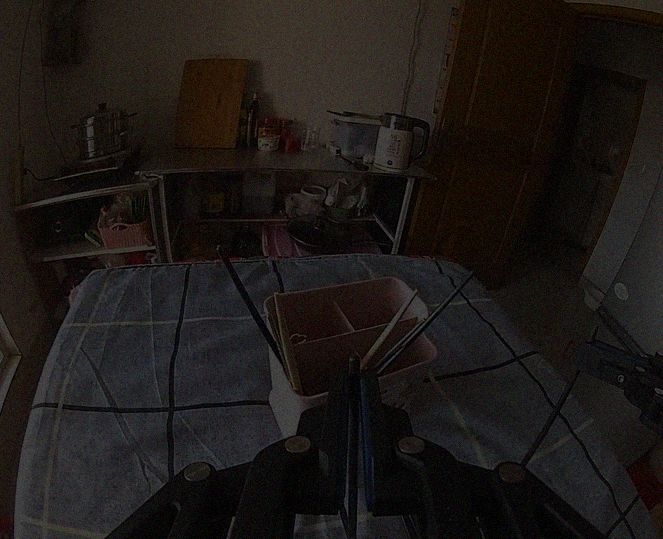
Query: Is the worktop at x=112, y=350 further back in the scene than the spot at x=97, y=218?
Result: no
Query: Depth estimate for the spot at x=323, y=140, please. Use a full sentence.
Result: Relative to the camera, the spot at x=323, y=140 sits at a depth of 155.2 cm.
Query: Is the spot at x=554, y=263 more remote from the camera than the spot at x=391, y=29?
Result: yes
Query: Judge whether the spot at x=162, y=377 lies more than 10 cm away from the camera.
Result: yes
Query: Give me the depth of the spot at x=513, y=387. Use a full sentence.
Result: Relative to the camera, the spot at x=513, y=387 sits at a depth of 38.8 cm.
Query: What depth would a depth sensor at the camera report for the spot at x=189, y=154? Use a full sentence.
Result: The spot at x=189, y=154 sits 124.7 cm from the camera.
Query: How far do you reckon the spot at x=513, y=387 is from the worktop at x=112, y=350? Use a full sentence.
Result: From the spot at x=513, y=387 to the worktop at x=112, y=350 it is 57.0 cm.
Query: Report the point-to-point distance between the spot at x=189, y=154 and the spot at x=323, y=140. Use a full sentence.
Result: The Euclidean distance from the spot at x=189, y=154 to the spot at x=323, y=140 measures 66.2 cm.
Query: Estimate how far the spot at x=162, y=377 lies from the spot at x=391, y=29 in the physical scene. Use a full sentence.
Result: The actual distance between the spot at x=391, y=29 and the spot at x=162, y=377 is close to 173.5 cm.
